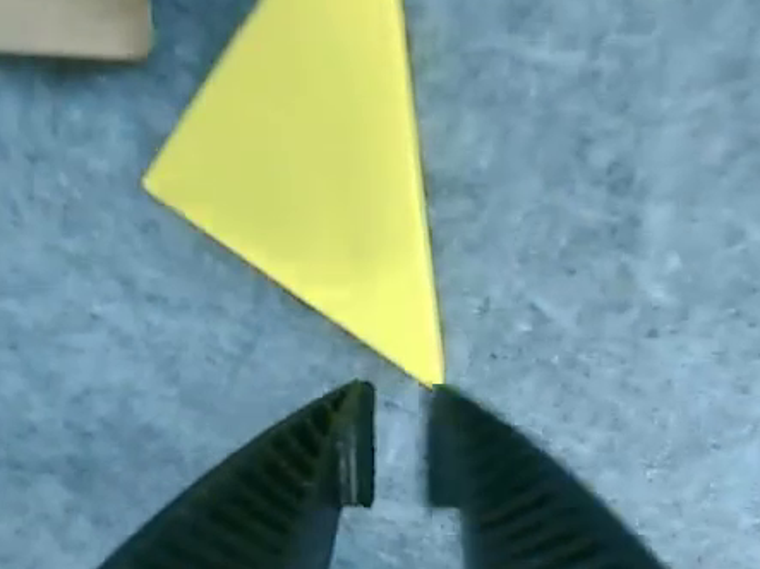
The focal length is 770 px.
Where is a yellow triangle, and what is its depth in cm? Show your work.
Location: (321, 177)
Opposite edges: (167, 143), (412, 114)
Span in pixels = √((412 - 167)² + (143 - 114)²) = 247 px
Real span ≈ 4.4 cm
Distance = focal length × real span / span in pixels = 770 × 4.4 / 247 = 13.7 cm
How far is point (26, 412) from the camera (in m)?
0.173
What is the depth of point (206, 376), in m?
0.168
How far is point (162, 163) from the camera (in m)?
0.140
